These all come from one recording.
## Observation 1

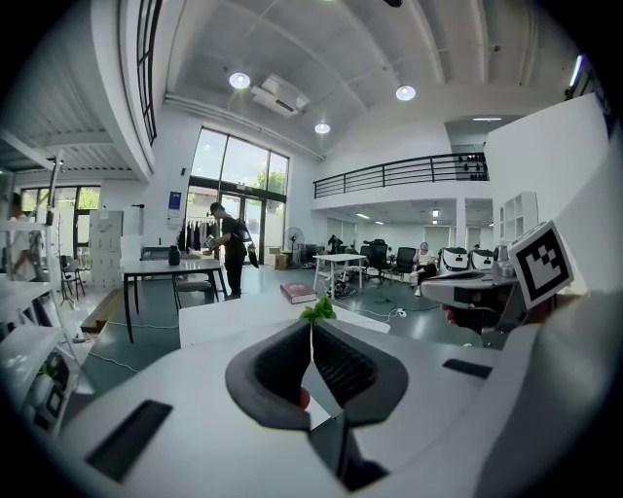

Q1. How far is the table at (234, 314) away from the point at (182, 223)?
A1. 13.5 ft.

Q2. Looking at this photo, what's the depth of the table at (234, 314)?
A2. 2.0 ft.

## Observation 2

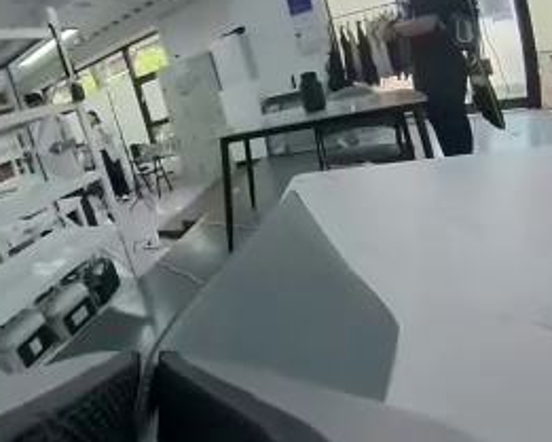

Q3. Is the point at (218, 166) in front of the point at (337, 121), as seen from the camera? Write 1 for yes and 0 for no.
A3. 0

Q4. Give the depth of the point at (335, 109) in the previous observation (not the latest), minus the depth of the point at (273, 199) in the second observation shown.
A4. 4.4 ft.

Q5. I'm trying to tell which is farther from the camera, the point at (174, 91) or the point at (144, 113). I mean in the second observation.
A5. The point at (144, 113).

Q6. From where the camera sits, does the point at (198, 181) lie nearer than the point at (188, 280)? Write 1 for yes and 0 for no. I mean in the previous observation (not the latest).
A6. 0

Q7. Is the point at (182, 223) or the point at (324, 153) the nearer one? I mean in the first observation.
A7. The point at (182, 223).

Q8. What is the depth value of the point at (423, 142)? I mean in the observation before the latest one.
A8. 11.0 ft.

